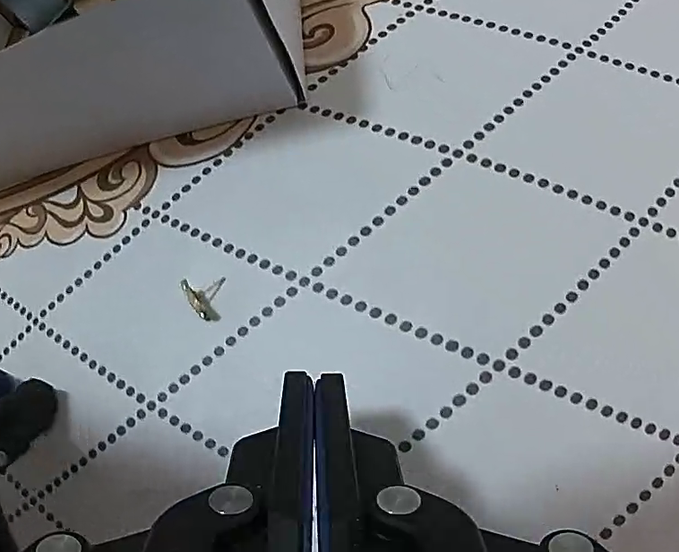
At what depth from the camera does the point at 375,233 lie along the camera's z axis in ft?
0.537

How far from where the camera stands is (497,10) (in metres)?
0.180

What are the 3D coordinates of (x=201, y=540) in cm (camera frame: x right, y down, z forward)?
(-1.9, 3.8, 7.1)

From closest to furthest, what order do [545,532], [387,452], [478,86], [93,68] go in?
[387,452] < [545,532] < [93,68] < [478,86]

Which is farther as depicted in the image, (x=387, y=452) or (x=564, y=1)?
(x=564, y=1)

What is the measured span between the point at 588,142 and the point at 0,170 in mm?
222

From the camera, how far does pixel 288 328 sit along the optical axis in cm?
16.0

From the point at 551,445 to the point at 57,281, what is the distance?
6.80 inches

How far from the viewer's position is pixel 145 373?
16.6 cm

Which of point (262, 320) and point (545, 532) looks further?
point (262, 320)

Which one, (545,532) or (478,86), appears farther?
(478,86)

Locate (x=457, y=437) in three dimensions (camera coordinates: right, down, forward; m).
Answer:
(0.031, 0.043, 0.140)

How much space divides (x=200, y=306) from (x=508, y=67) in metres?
0.129

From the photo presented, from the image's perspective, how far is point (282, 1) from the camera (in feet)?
0.543

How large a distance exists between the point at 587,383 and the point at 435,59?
11.6 centimetres

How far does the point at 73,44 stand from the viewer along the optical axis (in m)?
0.140

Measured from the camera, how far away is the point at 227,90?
0.172 metres

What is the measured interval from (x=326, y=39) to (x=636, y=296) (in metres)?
0.139

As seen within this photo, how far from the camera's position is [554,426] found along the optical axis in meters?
0.135

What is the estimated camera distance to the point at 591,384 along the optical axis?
5.34 inches

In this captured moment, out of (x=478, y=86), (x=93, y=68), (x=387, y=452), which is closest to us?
(x=387, y=452)

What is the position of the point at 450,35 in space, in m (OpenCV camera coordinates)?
(0.040, -0.085, 0.181)

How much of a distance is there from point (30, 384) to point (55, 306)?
0.034 meters
